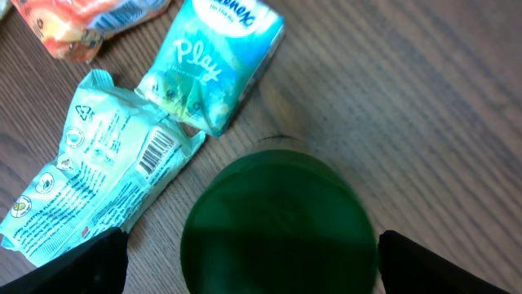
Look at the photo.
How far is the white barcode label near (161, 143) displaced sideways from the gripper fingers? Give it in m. Left: 0.056 m.
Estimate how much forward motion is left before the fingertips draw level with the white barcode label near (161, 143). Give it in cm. Approximately 6.6 cm.
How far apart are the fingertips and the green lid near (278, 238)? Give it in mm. Approximately 15 mm.
